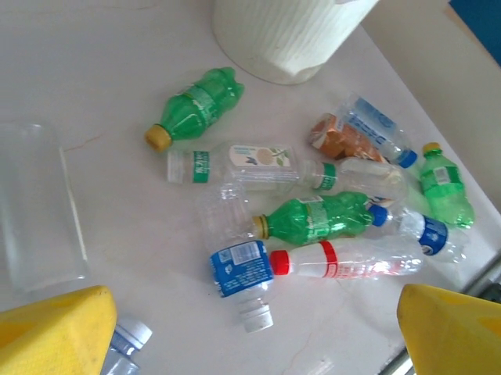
(1) Tell me: does a rightward step of the gripper take it away from the blue label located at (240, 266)?
Solution: yes
(2) Is advancing the gripper 300 mm too little to take its fingertips up to the blue label?
Solution: no
(3) Express, in the camera's frame, the shift needed to bring the green bottle located at (197, 107) to the location of the blue label located at (240, 266): left/right, up/down, forward/back. I need it in millimeters.
Solution: 56 right, then 179 down, then 67 back
